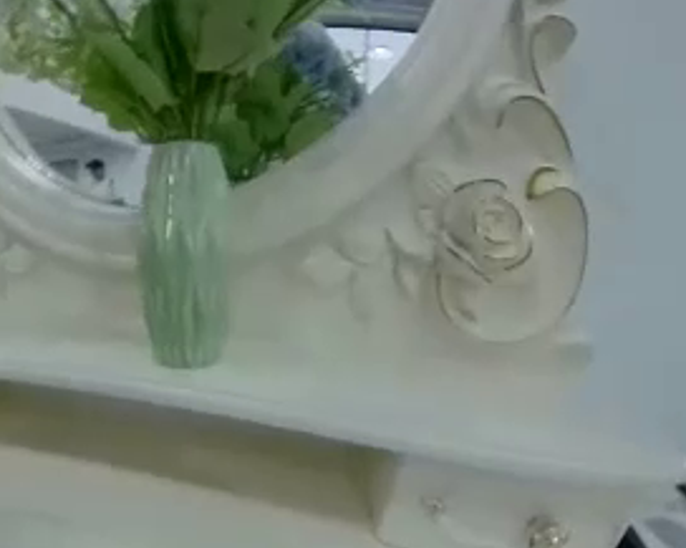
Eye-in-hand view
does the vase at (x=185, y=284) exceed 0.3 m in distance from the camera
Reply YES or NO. NO
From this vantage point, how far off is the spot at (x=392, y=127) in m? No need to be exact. 0.27 m
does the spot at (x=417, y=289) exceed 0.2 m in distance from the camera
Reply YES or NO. YES
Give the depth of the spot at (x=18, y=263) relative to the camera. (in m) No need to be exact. 0.27 m
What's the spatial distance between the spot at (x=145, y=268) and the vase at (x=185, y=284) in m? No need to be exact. 0.03 m
